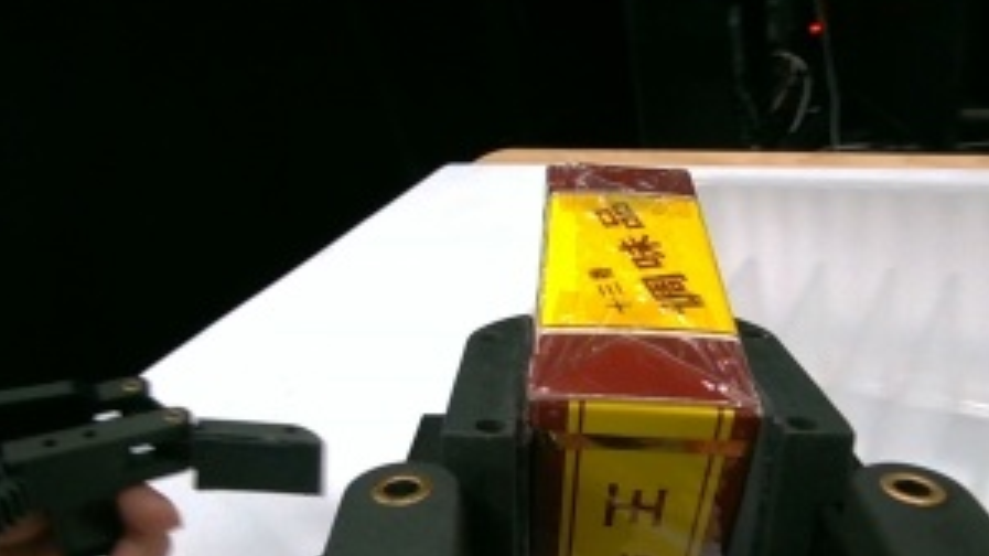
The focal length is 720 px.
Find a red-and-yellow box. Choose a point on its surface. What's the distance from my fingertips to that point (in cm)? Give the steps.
Where the fingertips would meet: at (607, 389), depth ≈ 11.2 cm
Red-and-yellow box: at (643, 392), depth ≈ 7.9 cm
Ahead = object depth - fingertip depth = 7.9 - 11.2 = -3.3 cm
Right of the fingertips ≈ 0.1 cm
Down from the fingertips ≈ -0.2 cm
Total distance = √(ahead² + right² + down²) = √((-3.3)² + 0.1² + (-0.2)²) = 3.3 cm
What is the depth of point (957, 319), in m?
0.251
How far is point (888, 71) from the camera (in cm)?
169.1
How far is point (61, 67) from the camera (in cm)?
95.8
